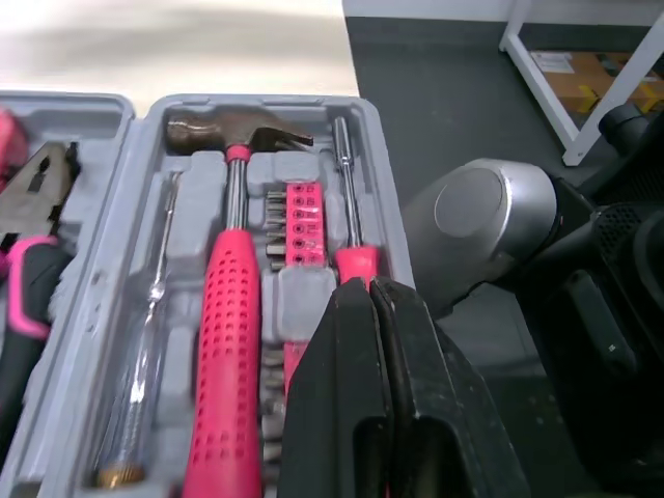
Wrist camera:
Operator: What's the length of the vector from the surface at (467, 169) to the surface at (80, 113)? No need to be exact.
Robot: 0.28m
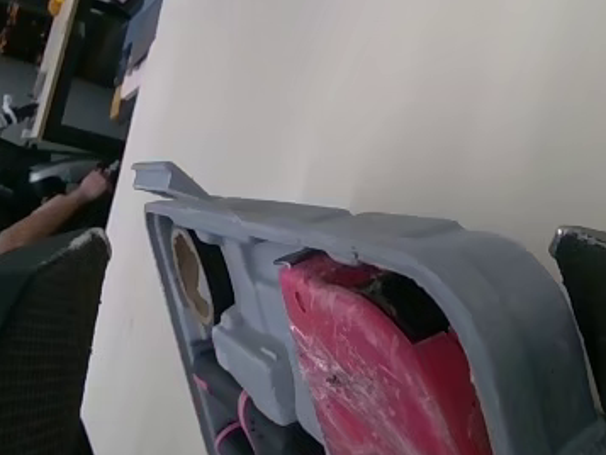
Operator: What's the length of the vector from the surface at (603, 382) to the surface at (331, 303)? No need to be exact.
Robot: 0.04m
